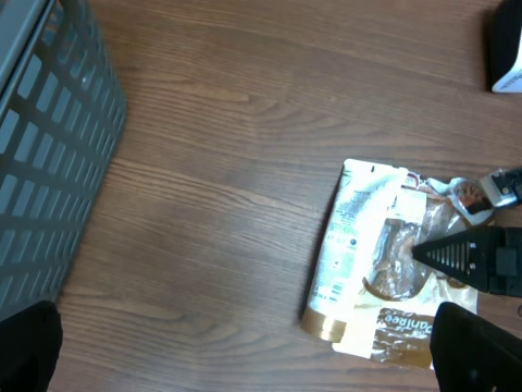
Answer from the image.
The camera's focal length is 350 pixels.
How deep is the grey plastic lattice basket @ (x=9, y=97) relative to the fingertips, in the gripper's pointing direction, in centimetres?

12.3 cm

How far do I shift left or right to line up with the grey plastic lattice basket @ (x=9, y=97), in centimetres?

12.6 cm to the left

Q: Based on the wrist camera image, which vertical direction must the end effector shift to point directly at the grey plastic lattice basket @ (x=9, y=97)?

up

